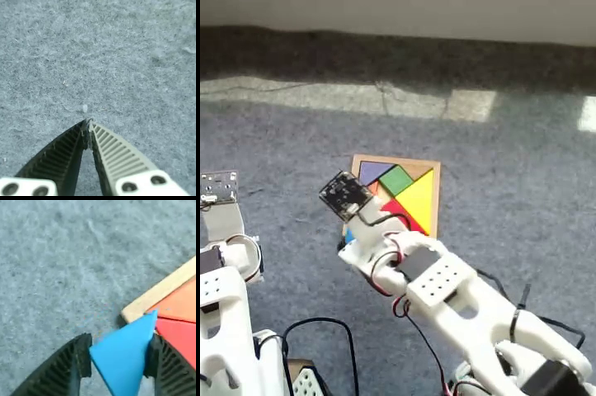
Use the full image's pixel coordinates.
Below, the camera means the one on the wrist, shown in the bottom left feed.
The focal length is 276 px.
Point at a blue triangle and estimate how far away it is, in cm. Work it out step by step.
Pixel: (121, 357)
Opposite edges: (90, 354), (144, 367)
Span in the image = √((144 - 90)² + (367 - 354)²) = 56 px
Actual span ≈ 2.4 cm
Distance from the camera = focal length × actual span / span in the image = 276 × 2.4 / 56 = 11.8 cm
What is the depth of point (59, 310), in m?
0.17
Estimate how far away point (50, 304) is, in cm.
17.3
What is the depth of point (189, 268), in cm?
17.7
